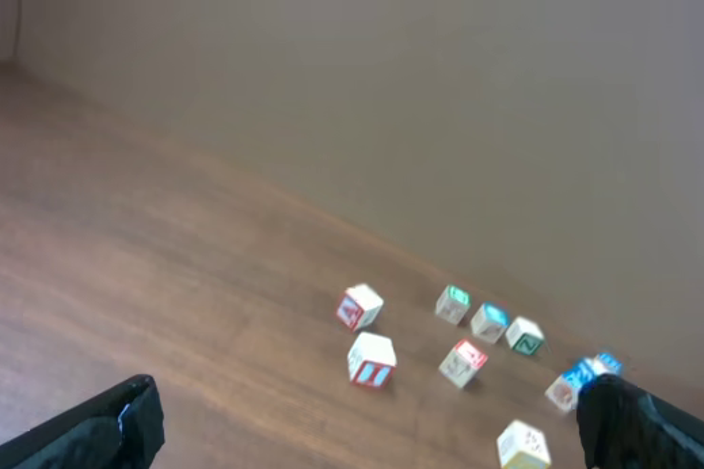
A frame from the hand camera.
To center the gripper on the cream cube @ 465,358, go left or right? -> right
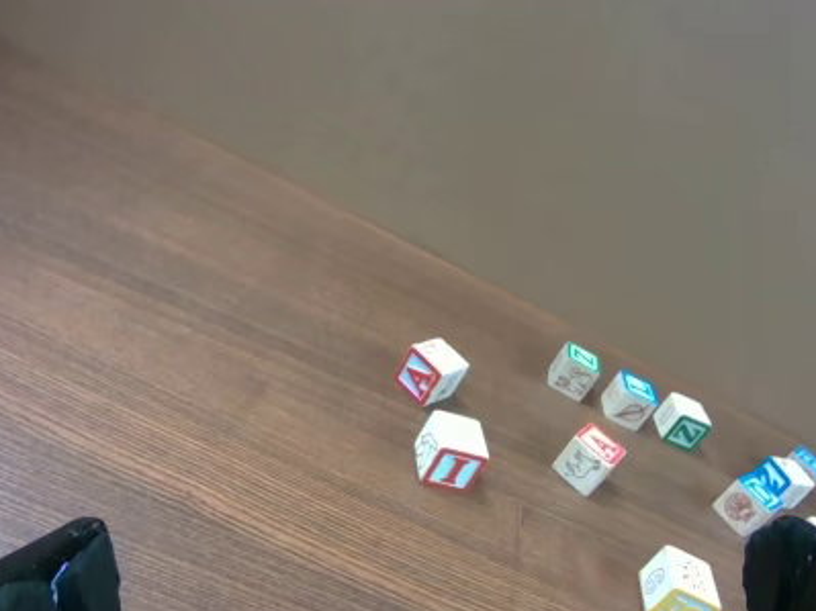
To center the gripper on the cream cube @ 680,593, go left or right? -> right
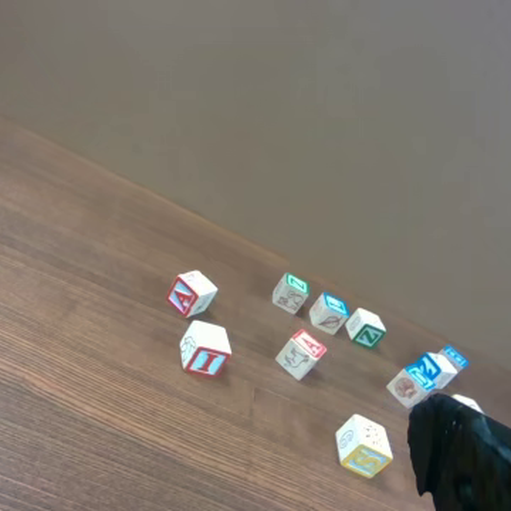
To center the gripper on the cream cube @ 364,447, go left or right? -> right
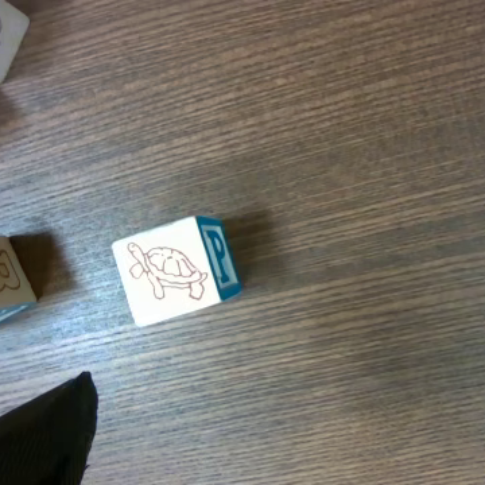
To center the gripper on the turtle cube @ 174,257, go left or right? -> left
